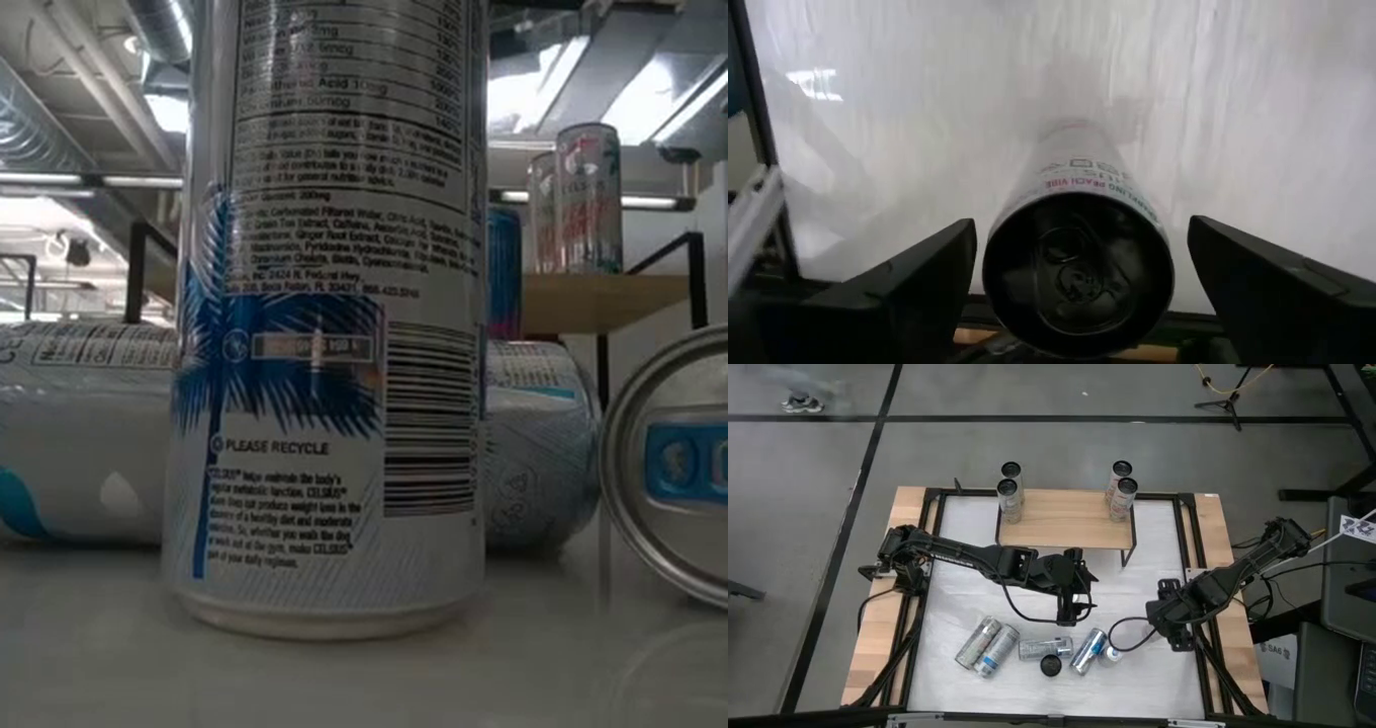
Right now, the dark frame rail at x=749, y=96 is 0.284m from the gripper tips.
Relative to the jaws, the side-to-side position of the upright red-marked can at x=1076, y=252 is 0.003m to the left.
